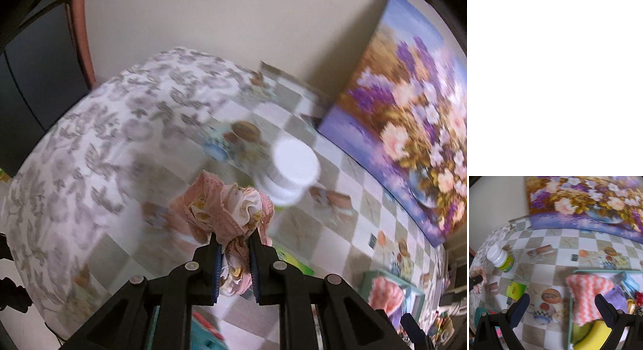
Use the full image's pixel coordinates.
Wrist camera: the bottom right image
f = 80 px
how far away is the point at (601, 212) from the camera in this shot 23.8 cm
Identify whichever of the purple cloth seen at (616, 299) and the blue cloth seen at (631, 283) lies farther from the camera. the blue cloth
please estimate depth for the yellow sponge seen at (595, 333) 10.3 cm
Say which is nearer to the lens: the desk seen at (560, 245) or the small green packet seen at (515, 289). the small green packet
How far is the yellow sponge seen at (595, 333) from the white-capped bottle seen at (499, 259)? 29.6 cm
